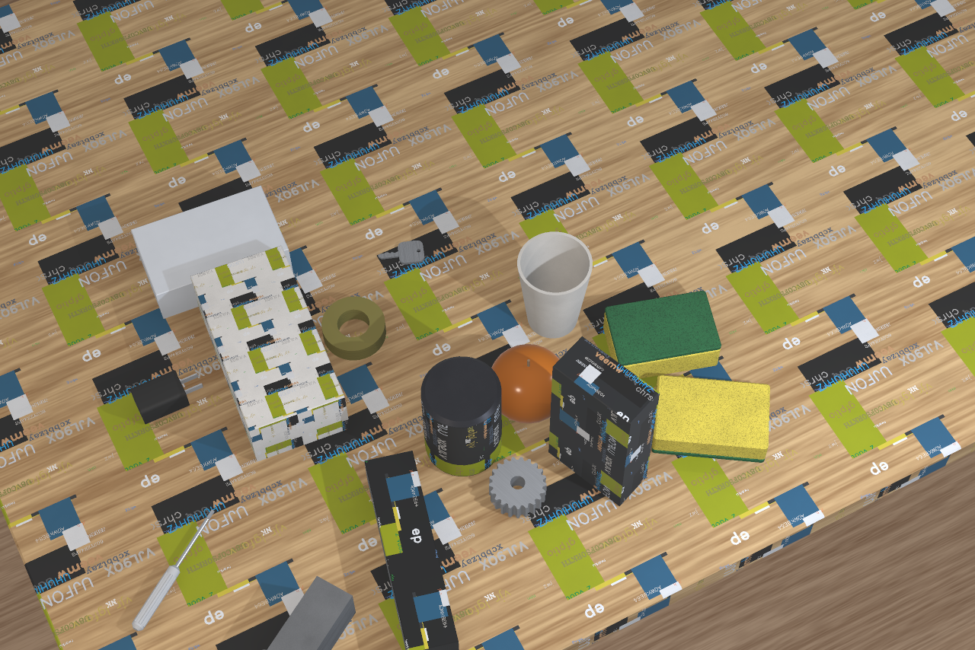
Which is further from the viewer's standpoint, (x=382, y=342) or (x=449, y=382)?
(x=382, y=342)

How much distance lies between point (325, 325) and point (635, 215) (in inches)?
13.60

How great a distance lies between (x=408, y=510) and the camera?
163.4cm

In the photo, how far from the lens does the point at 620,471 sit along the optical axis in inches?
63.60

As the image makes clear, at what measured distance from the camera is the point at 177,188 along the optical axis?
6.122ft

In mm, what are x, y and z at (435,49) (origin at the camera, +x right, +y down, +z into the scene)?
(-58, -304, 1958)

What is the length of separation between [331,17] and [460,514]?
0.626m

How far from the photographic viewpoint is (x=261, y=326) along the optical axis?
170.3cm

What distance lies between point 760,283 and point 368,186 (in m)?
0.421

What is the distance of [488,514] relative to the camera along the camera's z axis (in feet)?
5.485

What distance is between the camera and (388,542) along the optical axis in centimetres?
161.7

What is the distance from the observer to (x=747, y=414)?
1688mm

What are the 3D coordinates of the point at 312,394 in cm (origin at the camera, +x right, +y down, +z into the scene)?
(-16.4, 6.5, 166.5)

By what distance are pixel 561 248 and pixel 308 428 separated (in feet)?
0.986

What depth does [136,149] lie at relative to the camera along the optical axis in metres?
1.892

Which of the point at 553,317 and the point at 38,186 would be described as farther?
the point at 38,186

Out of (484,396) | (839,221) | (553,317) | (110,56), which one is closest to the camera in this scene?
(484,396)

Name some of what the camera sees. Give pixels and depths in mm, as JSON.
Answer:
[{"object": "cup", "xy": [554, 273], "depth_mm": 1761}]
